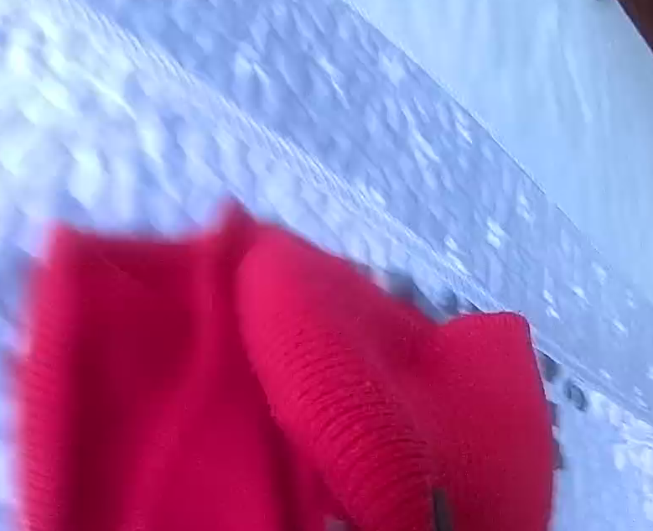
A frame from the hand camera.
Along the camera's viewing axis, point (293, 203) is 26.7 cm out.
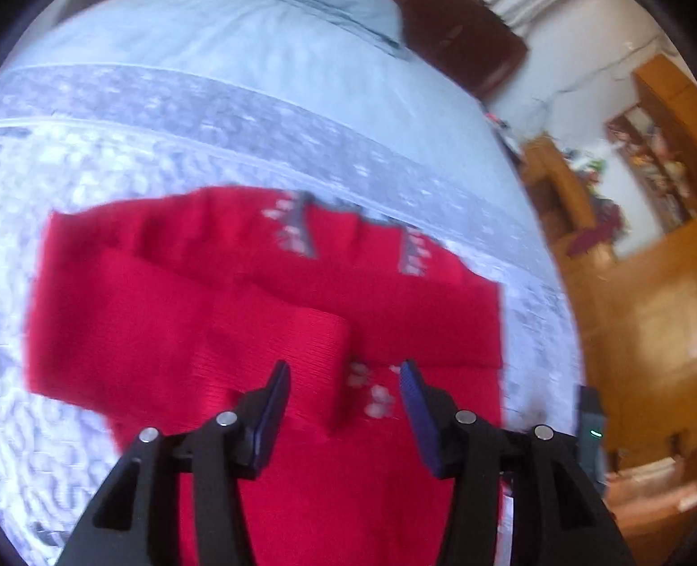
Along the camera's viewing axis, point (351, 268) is 30.4 cm out.
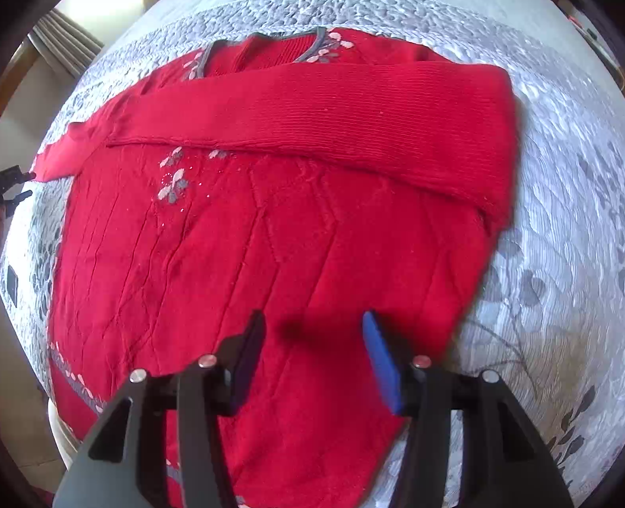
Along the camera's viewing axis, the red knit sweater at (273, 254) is 14.9 cm out.
